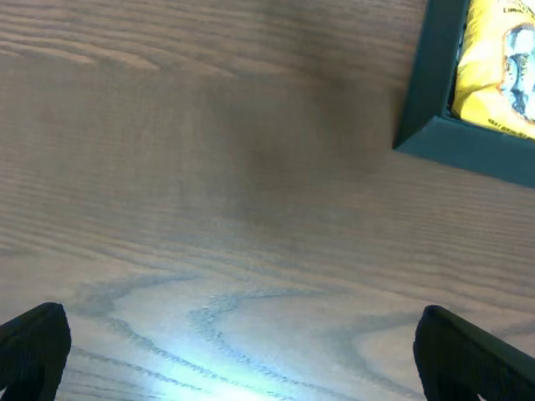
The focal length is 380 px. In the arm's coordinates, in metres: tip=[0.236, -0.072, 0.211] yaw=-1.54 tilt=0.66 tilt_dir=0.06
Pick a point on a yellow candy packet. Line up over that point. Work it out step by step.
Yellow candy packet: pixel (519, 79)
Going straight down, the gripper lands at: (240, 287)
Error right in the picture ~ 0.195 m
Error up in the picture ~ 0.147 m
Picture right, in the arm's axes = (cos(yaw), sin(yaw)) = (cos(-1.54), sin(-1.54)) = (0.031, -1.000)
Picture up, in the arm's axes = (-sin(yaw), cos(yaw)) = (1.000, 0.031)
Move = error right * picture right + error up * picture up = 0.195 * (0.031, -1.000) + 0.147 * (1.000, 0.031) = (0.153, -0.190) m
New position = tip + move = (0.236, -0.072) + (0.153, -0.190) = (0.389, -0.262) m
Distance to move = sqrt(0.153**2 + (-0.190)**2) = 0.244 m
Already lined up (within 0.02 m)? 0.244 >= 0.02, so no
